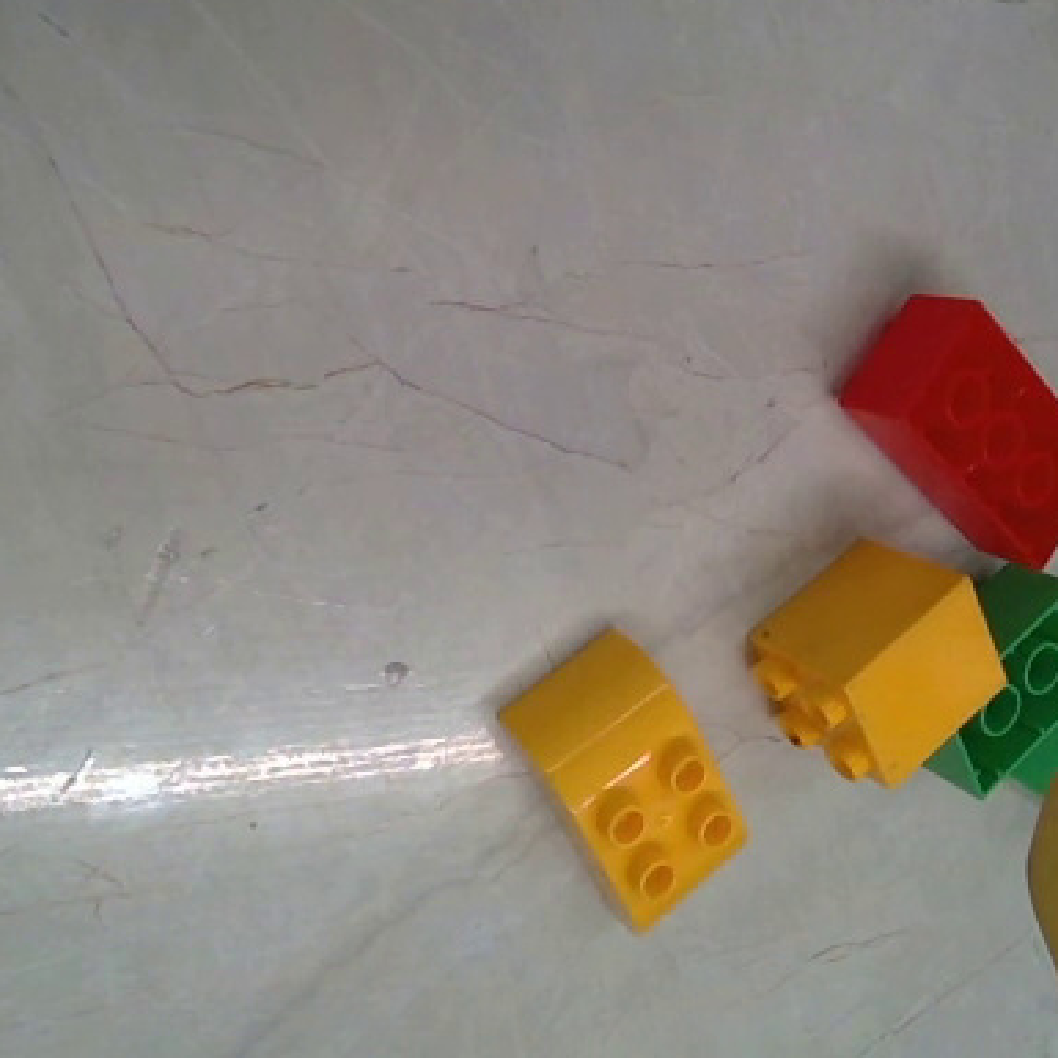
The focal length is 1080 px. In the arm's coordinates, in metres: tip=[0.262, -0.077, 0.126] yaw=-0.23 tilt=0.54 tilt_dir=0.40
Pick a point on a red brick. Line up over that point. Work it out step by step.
Red brick: pixel (974, 424)
Where the gripper would land: (214, 544)
Error right in the picture ≈ 0.160 m
Error up in the picture ≈ 0.013 m
Picture right, in the arm's axes = (cos(yaw), sin(yaw)) = (cos(-0.23), sin(-0.23)) = (0.974, -0.228)
Picture up, in the arm's axes = (-sin(yaw), cos(yaw)) = (0.228, 0.974)
Move = error right × picture right + error up × picture up = 0.160 × (0.974, -0.228) + 0.013 × (0.228, 0.974) = (0.159, -0.024) m
New position = tip + move = (0.262, -0.077) + (0.159, -0.024) = (0.421, -0.101) m
Distance to move = √(0.159² + (-0.024)²) = 0.161 m
Lined up to begin with (within 0.02 m)? 0.161 ≥ 0.02, so no
